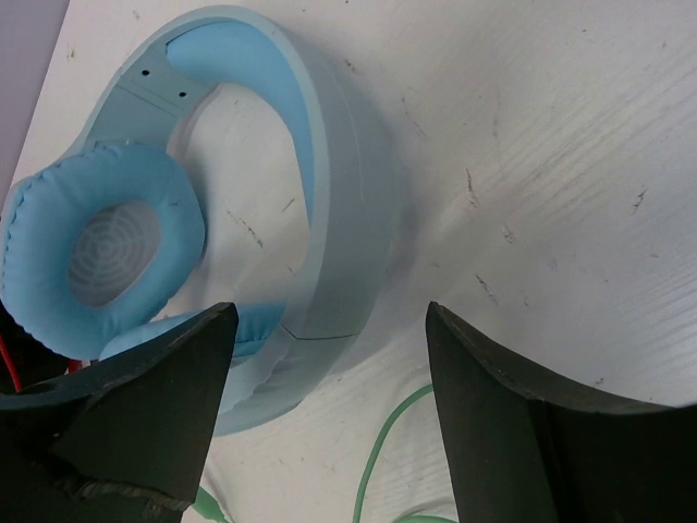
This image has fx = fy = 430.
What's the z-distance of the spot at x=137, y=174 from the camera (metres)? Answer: Roughly 0.213 m.
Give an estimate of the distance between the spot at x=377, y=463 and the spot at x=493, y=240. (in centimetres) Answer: Roughly 13.6 cm.
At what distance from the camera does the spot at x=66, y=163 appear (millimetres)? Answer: Roughly 194 mm.
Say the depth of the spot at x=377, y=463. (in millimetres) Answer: Roughly 230 mm.
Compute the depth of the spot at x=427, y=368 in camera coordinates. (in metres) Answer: Roughly 0.204 m.
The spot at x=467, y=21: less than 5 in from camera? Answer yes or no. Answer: No.
